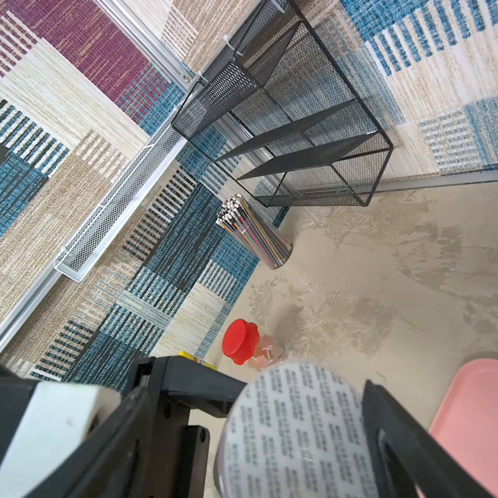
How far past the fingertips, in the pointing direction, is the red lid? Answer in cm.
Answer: 30.6
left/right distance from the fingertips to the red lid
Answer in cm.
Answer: left 3.1
